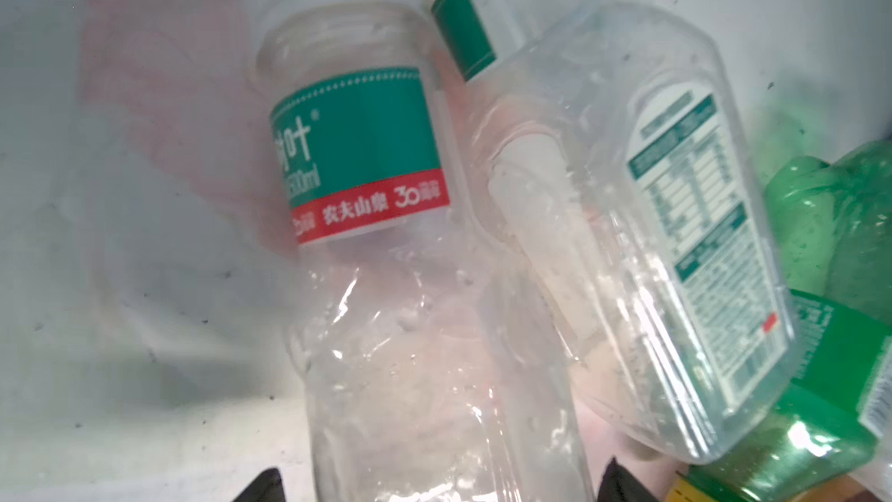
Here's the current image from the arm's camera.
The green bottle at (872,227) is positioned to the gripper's right.
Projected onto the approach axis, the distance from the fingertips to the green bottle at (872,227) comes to 7 cm.
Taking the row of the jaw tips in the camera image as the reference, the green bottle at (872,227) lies above it.
